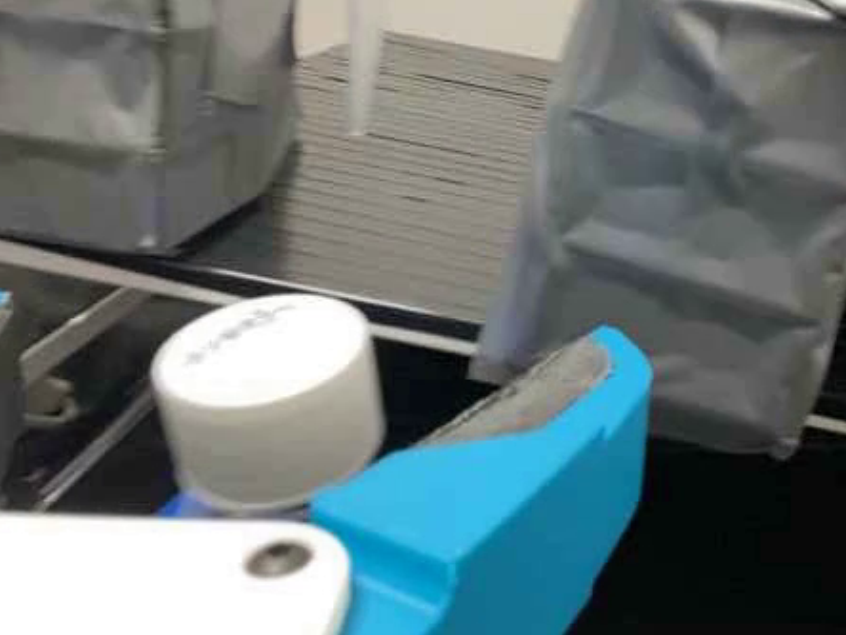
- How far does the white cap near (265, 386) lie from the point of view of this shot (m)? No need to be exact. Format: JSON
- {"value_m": 0.15}
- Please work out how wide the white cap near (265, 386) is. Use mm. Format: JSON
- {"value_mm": 40}
